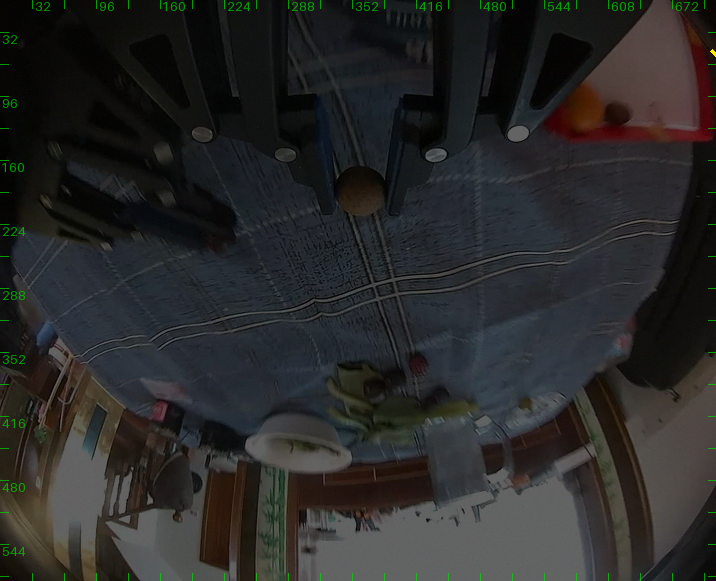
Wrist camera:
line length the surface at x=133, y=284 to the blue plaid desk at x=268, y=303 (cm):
14
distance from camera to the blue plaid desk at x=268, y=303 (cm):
21
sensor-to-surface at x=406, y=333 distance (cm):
24
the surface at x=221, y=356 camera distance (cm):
26
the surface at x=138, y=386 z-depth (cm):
32
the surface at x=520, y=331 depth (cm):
25
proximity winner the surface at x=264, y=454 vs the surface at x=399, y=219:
surface at x=399, y=219
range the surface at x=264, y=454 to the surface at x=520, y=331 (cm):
39
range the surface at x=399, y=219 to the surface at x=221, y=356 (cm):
23
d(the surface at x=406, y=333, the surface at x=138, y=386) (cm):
43
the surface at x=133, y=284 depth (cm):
20
